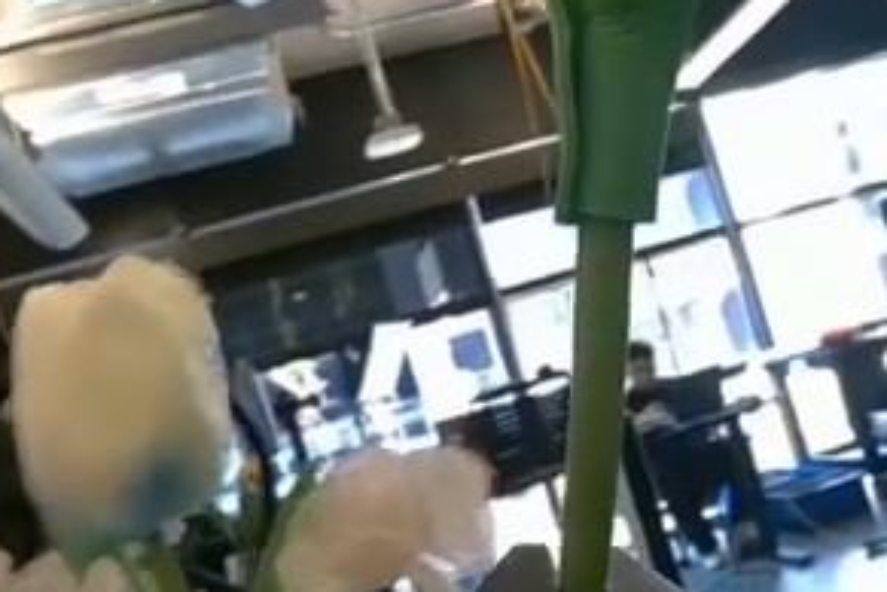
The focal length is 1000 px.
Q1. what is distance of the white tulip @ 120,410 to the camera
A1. 0.161 m.

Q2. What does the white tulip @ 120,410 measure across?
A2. 0.034 m, roughly.

